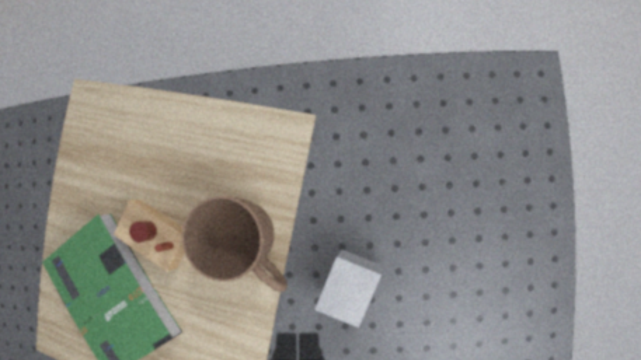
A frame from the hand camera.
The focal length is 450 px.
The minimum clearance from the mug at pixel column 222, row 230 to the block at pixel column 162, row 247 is 1.8 cm.
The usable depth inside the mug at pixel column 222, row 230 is 6.5 cm.
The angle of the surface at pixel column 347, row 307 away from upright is 90°.
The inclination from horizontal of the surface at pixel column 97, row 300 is 0°.
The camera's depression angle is 83°.
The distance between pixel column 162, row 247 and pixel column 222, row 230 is 7.5 cm.
